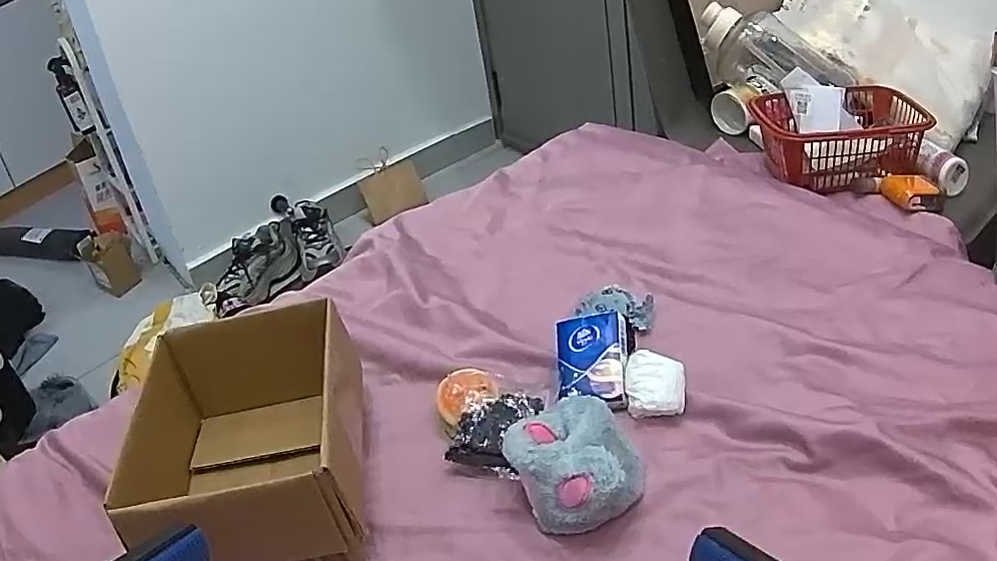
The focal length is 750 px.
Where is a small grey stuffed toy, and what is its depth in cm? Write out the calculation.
Pixel: (573, 457)
Edge pixels: (526, 491), (626, 438)
Apparent span = √((626 − 526)² + (491 − 438)²) = 113 px
Real span ≈ 7.0 cm
Distance from the camera = focal length × real span / apparent span = 750 × 7.0 / 113 = 46.5 cm
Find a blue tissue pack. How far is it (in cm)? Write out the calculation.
Pixel: (595, 344)
Edge pixels: (558, 360), (626, 360)
Apparent span = 626 − 558 = 68 px
Real span ≈ 5.2 cm
Distance from the camera = focal length × real span / apparent span = 750 × 5.2 / 68 = 57.4 cm
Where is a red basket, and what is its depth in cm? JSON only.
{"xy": [823, 162], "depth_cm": 72.2}
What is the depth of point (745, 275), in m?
0.63
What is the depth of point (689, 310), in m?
0.61
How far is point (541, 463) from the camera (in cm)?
44.1
